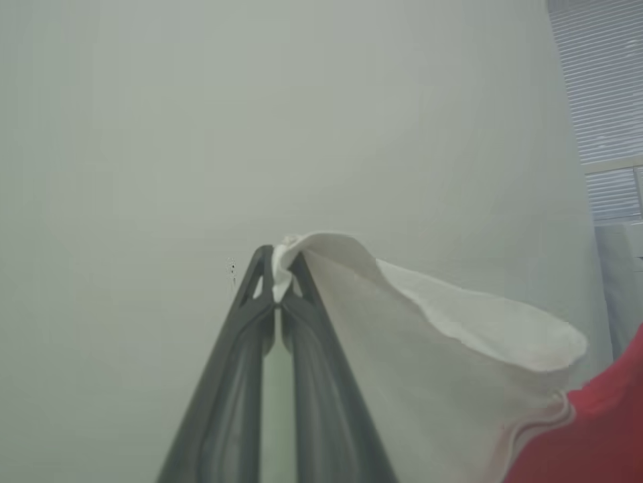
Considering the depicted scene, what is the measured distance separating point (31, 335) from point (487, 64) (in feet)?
3.839

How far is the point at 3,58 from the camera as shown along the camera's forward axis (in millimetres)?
447

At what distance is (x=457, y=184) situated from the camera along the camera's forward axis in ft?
2.683

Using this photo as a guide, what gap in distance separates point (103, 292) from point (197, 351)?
19.6 cm

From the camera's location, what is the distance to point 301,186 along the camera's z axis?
691mm

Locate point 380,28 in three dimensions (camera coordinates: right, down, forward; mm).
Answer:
(142, -510, 778)

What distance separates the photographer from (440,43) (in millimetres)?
842

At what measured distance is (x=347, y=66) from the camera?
74.7 cm

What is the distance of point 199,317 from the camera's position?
593 mm

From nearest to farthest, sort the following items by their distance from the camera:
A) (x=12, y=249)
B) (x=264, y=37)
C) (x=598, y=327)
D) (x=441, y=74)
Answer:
(x=12, y=249), (x=264, y=37), (x=441, y=74), (x=598, y=327)

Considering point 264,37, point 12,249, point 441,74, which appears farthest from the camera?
point 441,74

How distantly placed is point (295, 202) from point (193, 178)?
21.0 centimetres

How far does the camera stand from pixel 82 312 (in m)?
0.521

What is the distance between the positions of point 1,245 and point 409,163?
2.663 ft

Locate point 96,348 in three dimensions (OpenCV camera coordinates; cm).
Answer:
(-38.2, 18.3, 52.4)

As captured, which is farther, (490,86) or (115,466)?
(490,86)

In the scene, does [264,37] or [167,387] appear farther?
[264,37]

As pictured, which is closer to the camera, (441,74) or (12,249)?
(12,249)

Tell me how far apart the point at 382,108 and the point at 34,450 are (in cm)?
93.5

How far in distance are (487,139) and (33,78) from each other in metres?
0.961

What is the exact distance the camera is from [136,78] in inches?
22.17

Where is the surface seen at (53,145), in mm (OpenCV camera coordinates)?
(-471, -170, 521)

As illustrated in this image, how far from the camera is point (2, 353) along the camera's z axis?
47.0cm
